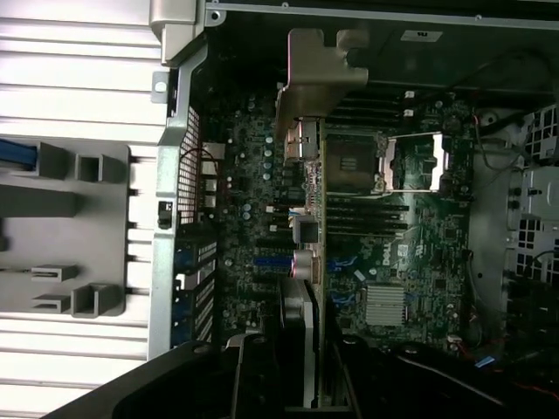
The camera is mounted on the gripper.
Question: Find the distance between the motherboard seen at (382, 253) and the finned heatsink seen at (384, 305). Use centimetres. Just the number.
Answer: 5.9

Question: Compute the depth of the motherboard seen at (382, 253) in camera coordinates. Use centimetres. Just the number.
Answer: 39.3

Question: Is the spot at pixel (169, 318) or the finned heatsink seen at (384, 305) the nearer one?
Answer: spot at pixel (169, 318)

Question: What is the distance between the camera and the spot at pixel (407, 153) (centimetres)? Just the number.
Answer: 39.1

